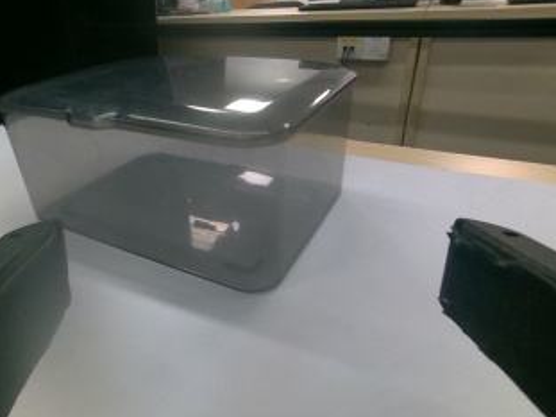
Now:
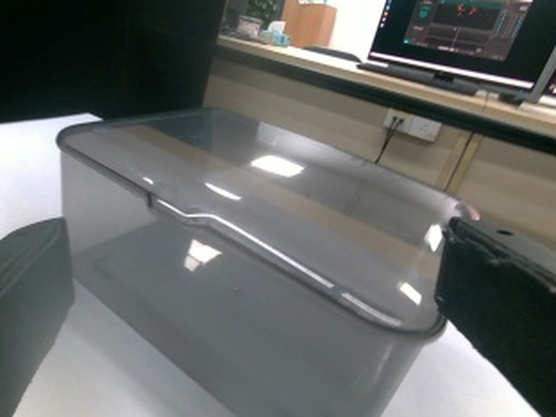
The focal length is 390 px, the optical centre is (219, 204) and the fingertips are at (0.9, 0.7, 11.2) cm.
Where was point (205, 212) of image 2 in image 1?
[108, 112]
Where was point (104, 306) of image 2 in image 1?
[90, 240]
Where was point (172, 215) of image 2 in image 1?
[86, 125]
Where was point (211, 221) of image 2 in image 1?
[114, 117]
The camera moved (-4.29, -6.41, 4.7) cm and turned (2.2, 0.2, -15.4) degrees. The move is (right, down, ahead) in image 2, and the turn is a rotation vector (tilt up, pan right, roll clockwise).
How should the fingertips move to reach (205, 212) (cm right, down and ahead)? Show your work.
In image 1: (108, 112)
Lens distortion: small
With the camera's turn undone = (108, 112) rotated by (-2.2, -0.2, 15.4) degrees = (134, 101)
Parallax in y = 101 - 212 = -111 px
Pixels from centre = 101 - 204 = -103 px
Depth = (focal length × move down - pixels from centre × move ahead) / parallax = (390 × (-6.41) - (-103) × 4.7) / (-111) = (-2499.9 - (-484.1)) / (-111) = -2015.8 / (-111) = 18.2 cm
Right of the camera = (x - centre x) × depth / focal length = (205 - 219) × 18.2 / 390 = -0.7 cm
Down from the camera = (y - centre y) × depth / focal length = (212 - 204) × 18.2 / 390 = 0.4 cm
Offset = (right, down, depth) - fingertips = (-0.7, 0.4, 18.2) - (0.9, 0.7, 11.2) = (-1.6, -0.3, 7.0) cm
Between the fingers? no
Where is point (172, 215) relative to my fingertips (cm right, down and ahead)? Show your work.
In image 1: (86, 125)
Lens distortion: small
With the camera's turn undone = (86, 125) rotated by (-2.2, -0.2, 15.4) degrees = (109, 108)
Parallax in y = 108 - 215 = -107 px
Pixels from centre = 108 - 204 = -96 px
Depth = (focal length × move down - pixels from centre × move ahead) / parallax = (390 × (-6.41) - (-96) × 4.7) / (-107) = (-2499.9 - (-451.2)) / (-107) = -2048.7 / (-107) = 19.1 cm
Right of the camera = (x - centre x) × depth / focal length = (172 - 219) × 19.1 / 390 = -2.3 cm
Down from the camera = (y - centre y) × depth / focal length = (215 - 204) × 19.1 / 390 = 0.5 cm
Offset = (right, down, depth) - fingertips = (-2.3, 0.5, 19.1) - (0.9, 0.7, 11.2) = (-3.2, -0.2, 7.9) cm
Between the fingers? no
